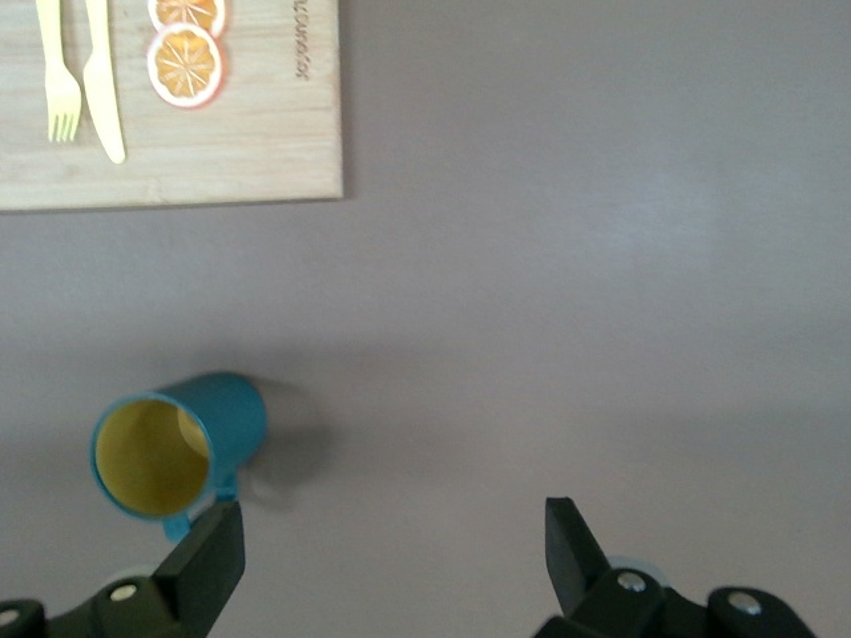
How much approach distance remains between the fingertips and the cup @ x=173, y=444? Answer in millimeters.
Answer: Roughly 224 mm ahead of the tips.
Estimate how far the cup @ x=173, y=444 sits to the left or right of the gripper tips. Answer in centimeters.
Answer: About 18.3 cm left.
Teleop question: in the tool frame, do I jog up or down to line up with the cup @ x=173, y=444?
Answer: Move down.
